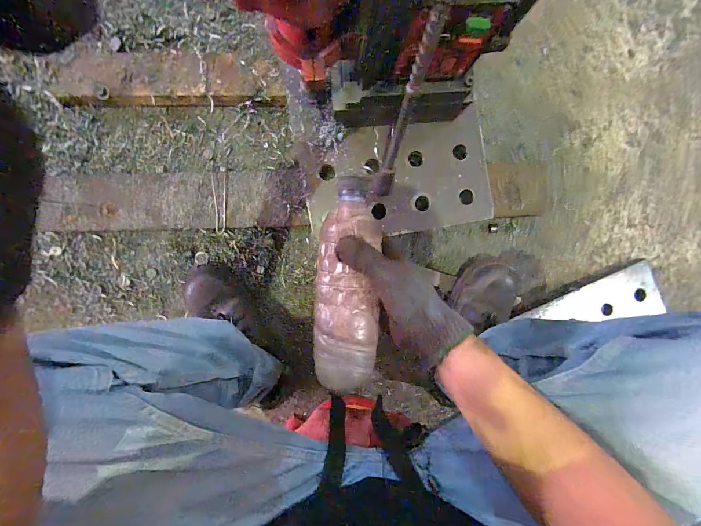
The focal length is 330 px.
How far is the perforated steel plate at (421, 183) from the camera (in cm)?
53.3
